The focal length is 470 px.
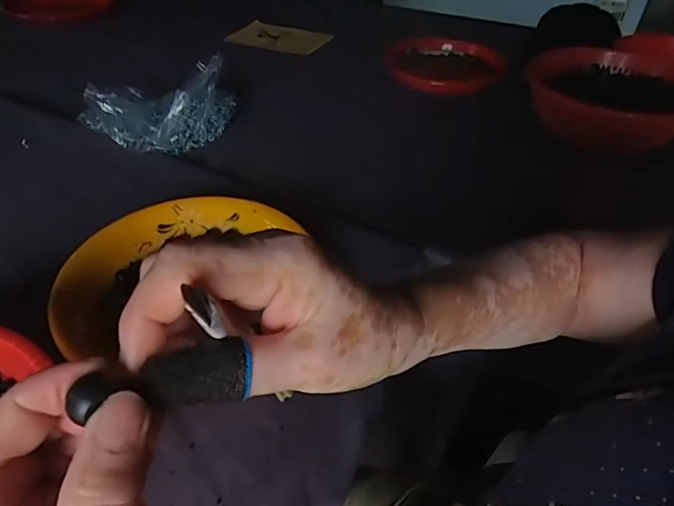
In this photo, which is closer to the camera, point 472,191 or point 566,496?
point 566,496

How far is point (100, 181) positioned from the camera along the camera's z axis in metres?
0.614

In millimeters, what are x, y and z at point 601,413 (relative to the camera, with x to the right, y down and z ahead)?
(145, 88, 258)

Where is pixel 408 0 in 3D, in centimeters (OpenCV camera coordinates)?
(29.5, -104.3, 194.0)

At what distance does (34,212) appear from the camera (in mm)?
558

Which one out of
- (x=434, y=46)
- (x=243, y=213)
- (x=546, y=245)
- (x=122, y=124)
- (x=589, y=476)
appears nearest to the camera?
(x=589, y=476)

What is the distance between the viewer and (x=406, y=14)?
2098 millimetres

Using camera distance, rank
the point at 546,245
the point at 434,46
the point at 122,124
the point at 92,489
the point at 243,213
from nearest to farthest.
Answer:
the point at 92,489 < the point at 546,245 < the point at 243,213 < the point at 122,124 < the point at 434,46

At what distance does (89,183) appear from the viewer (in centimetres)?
60.9

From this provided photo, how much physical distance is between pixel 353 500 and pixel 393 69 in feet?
2.272

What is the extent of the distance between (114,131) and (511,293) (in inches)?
22.47

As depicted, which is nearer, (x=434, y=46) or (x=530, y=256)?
(x=530, y=256)

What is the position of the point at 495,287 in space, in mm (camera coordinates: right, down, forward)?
(92, 20, 273)

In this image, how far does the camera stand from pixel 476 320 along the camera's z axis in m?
0.255

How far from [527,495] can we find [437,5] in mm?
2234

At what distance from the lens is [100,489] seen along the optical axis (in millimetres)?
124

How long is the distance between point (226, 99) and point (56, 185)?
0.964ft

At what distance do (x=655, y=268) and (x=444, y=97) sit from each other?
0.660 m

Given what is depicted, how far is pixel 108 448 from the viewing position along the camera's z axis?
0.430 ft

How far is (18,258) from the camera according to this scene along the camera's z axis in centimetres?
52.1

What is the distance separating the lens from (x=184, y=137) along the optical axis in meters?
0.699

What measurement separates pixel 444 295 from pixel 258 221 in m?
0.329

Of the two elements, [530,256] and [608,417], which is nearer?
[608,417]
